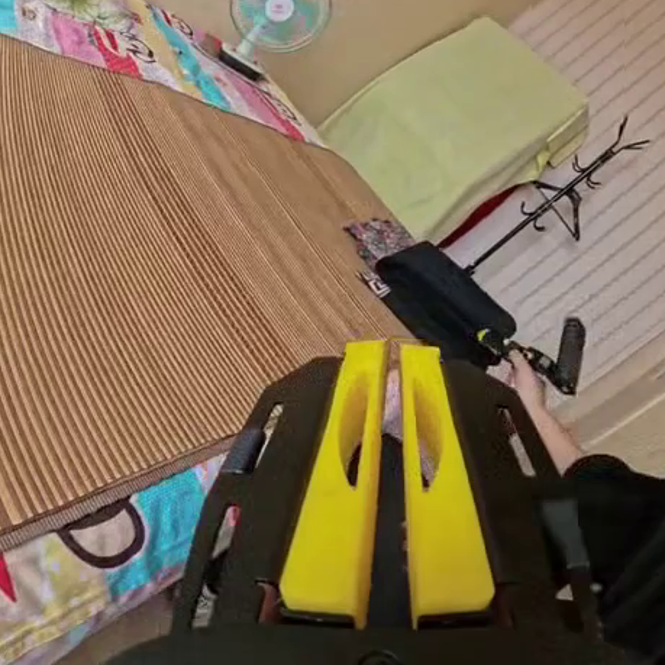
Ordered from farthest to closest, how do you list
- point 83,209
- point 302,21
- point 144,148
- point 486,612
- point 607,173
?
point 607,173
point 302,21
point 144,148
point 83,209
point 486,612

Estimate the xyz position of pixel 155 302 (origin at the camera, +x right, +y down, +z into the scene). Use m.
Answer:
(-0.213, -0.038, 0.473)

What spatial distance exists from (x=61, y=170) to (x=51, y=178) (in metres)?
0.031

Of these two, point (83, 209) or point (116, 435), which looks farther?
point (83, 209)

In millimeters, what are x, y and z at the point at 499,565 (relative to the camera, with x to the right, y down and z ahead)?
(28, 41, 60)

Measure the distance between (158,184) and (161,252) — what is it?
0.157 m

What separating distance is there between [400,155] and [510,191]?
68.0 centimetres

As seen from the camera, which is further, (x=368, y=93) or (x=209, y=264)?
(x=368, y=93)

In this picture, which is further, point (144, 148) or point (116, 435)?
point (144, 148)

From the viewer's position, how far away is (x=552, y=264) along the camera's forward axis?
2220 mm

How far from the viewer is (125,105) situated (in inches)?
26.41

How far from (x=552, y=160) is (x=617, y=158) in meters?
0.415

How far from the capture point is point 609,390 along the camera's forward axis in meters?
2.176

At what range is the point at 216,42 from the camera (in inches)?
51.40

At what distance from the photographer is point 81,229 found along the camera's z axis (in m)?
0.445

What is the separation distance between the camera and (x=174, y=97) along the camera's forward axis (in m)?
0.833

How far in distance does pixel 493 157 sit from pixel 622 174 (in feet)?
2.766

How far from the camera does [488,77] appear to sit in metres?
1.864

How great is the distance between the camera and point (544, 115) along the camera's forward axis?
177.8 cm

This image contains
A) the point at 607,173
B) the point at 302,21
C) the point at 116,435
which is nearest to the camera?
the point at 116,435

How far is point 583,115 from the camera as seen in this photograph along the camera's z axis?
5.674 ft

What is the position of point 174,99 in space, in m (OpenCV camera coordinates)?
(-0.374, -0.525, 0.825)

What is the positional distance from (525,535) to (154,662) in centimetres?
6.6
